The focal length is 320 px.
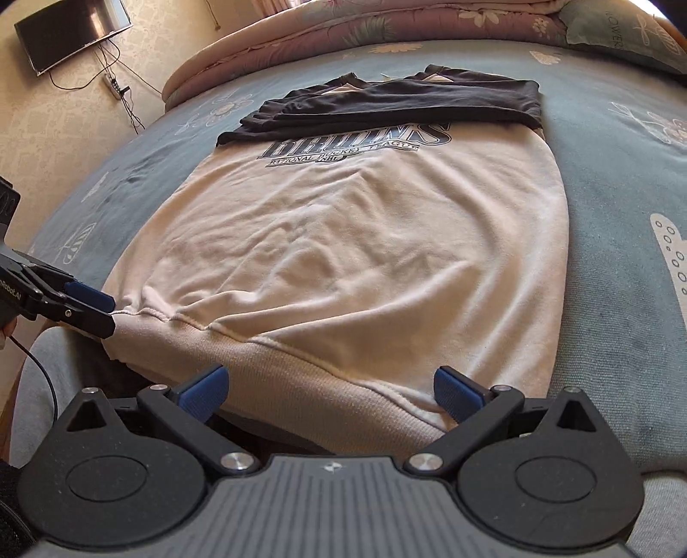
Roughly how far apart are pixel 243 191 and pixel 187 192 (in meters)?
0.101

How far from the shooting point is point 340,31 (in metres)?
0.770

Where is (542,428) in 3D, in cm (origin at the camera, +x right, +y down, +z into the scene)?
(5.1, 3.2, 6.1)

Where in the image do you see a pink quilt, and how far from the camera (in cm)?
(386,30), 71.6 cm

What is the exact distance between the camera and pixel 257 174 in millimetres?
344

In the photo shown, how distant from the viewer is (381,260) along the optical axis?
207 millimetres

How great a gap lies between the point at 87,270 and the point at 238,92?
2.190 ft

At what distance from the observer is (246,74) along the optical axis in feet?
3.293

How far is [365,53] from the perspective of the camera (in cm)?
66.8

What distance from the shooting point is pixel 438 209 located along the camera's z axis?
0.724 ft

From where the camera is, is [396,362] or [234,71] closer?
[396,362]

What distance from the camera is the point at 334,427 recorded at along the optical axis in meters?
0.154

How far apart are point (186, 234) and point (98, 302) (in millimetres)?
121

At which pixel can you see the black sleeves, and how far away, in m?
[386,100], 0.377 m

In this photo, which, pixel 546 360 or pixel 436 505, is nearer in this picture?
pixel 436 505

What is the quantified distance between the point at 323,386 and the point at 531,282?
0.419 ft

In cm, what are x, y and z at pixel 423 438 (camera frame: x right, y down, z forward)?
(4.1, 6.4, 12.8)

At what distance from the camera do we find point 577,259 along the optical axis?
0.531ft

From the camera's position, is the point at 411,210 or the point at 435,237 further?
the point at 411,210
